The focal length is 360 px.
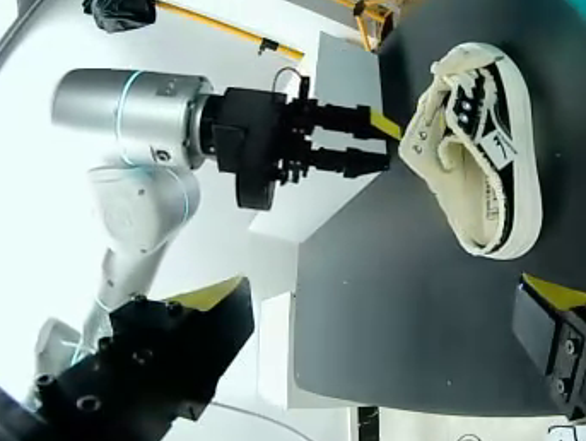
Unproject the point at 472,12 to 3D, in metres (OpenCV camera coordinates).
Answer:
(0.250, -0.300, 0.409)

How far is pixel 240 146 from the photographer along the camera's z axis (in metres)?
0.31

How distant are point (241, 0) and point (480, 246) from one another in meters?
2.27

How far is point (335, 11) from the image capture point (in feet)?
7.14

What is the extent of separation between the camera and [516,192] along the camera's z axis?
0.26 m

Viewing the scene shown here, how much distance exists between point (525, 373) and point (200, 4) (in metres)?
2.34

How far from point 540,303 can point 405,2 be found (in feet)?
8.35

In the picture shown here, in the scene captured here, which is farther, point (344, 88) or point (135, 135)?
point (344, 88)

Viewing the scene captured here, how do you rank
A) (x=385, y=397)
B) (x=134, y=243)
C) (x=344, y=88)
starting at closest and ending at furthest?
(x=134, y=243)
(x=385, y=397)
(x=344, y=88)

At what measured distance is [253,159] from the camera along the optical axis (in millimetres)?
301

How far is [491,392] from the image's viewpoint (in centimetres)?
28.9

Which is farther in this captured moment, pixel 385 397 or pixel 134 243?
pixel 385 397

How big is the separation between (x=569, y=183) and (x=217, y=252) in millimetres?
1568

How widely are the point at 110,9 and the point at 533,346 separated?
1778 millimetres

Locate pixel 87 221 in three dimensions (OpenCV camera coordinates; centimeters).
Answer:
(-97.9, 4.8, 150.5)

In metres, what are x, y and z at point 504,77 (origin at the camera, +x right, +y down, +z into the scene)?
(0.211, -0.142, 0.296)

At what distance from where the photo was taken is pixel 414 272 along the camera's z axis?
0.45 meters

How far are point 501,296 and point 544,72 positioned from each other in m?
0.24

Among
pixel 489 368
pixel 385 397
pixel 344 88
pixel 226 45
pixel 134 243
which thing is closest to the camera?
pixel 489 368

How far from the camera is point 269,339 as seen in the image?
1470 millimetres

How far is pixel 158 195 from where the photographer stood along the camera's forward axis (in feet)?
1.22

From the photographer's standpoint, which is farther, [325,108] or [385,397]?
[385,397]

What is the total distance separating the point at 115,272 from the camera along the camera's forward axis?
40.0 cm
